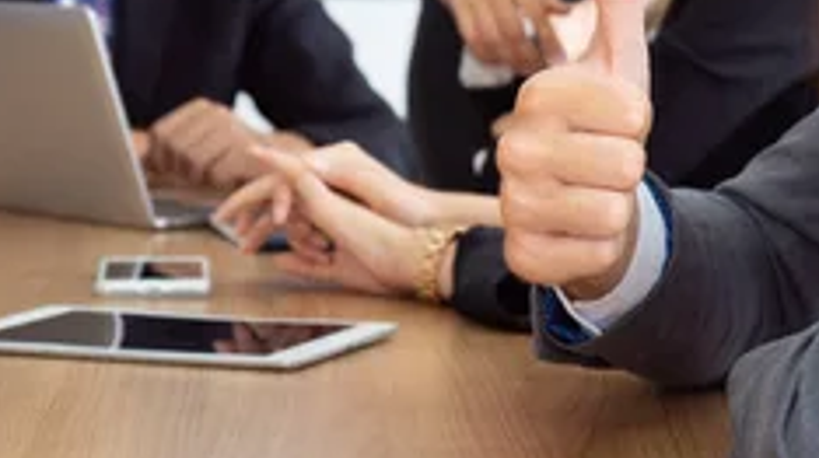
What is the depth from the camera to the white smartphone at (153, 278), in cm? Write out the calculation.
Edge pixels: (95, 275), (212, 275)
Physical span parallel to the image plane ≈ 9.5 cm
Span in the image = 212 - 95 = 117 px
Focal length ≈ 2710 px
Distance from the camera = focal length × physical span / span in the image = 2710 × 9.5 / 117 = 220.0 cm
